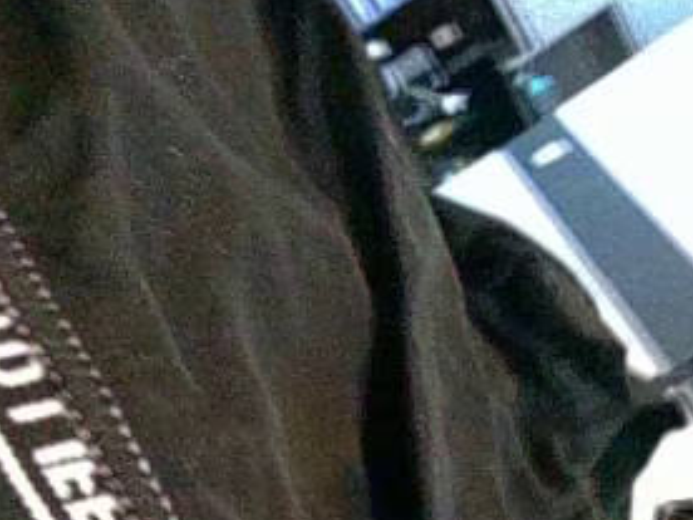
What's the z-distance of the point at (109, 116) from the camera?
0.131 meters, roughly.
Estimate the camera's range to the point at (1, 94).
0.120 meters.
Tell me if the point at (219, 106) is farther away than the point at (74, 164).
Yes
Need depth of the point at (106, 327) from the camera.
About 0.102 meters from the camera.
Say which is more distant from the camera: the point at (46, 8) or the point at (33, 320).
The point at (46, 8) is deeper.
